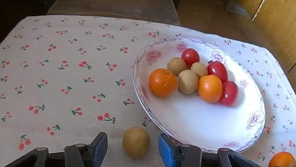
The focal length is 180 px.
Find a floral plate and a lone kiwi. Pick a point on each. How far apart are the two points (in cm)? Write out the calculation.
Floral plate: pixel (242, 140), depth ≈ 17.6 cm
Lone kiwi: pixel (136, 145), depth ≈ 15.9 cm
Gap across the image ≈ 12.4 cm
Depth gap = 17.6 − 15.9 = 1.7 cm
Distance = √(gap across the image² + depth gap²) = √(12.4² + 1.7²) = 12.5 cm
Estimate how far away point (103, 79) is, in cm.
23.1
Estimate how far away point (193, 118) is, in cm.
20.9
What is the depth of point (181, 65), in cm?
23.2
